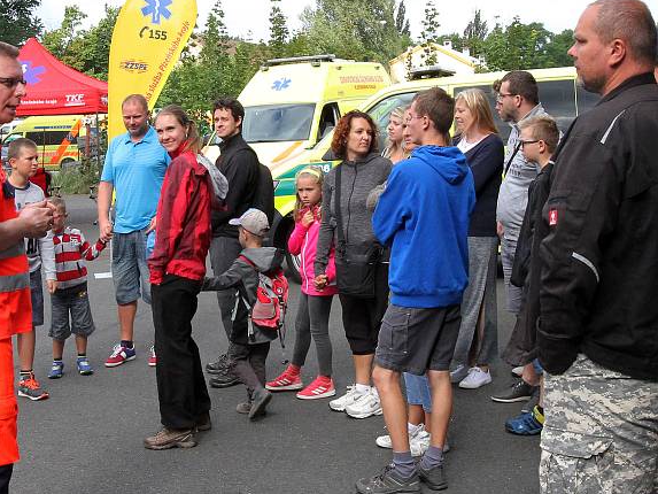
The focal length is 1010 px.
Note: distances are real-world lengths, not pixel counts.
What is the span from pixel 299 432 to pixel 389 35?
177ft

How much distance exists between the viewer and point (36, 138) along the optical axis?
41996mm

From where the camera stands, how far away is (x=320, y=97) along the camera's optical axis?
44.7 ft

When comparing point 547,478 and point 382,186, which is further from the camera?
point 382,186

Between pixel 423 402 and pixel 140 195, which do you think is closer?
pixel 423 402

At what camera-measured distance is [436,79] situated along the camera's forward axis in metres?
12.7

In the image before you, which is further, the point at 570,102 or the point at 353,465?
the point at 570,102

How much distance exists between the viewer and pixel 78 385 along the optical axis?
24.3 feet

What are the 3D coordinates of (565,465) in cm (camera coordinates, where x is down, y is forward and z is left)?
(65, 301, -71)

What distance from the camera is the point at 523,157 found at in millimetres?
6525

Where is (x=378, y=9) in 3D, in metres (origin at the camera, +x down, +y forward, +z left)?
(-13.56, 57.97, -2.82)

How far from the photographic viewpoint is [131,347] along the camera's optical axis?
816cm

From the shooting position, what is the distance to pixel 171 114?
6.10 meters

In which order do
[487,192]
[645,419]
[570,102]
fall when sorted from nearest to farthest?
1. [645,419]
2. [487,192]
3. [570,102]

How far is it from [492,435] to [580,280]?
321 centimetres

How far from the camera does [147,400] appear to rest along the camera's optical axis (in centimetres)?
696

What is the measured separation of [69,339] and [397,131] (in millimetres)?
4355

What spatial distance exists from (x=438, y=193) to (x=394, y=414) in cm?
110

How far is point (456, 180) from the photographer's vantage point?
508 cm

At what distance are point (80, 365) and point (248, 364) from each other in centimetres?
181

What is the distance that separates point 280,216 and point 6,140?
21691 millimetres

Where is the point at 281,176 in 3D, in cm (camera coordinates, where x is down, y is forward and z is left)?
(-86, 1234, 57)

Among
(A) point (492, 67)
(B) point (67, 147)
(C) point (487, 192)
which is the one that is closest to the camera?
(C) point (487, 192)
